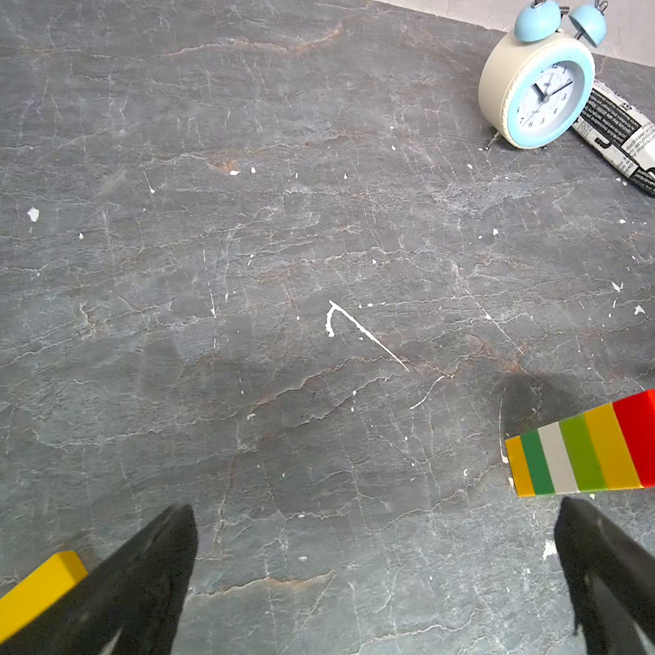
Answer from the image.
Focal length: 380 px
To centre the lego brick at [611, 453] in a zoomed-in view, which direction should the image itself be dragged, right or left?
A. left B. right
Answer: A
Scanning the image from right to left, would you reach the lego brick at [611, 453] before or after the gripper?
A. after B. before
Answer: B
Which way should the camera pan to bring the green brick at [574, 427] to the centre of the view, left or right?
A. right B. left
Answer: A
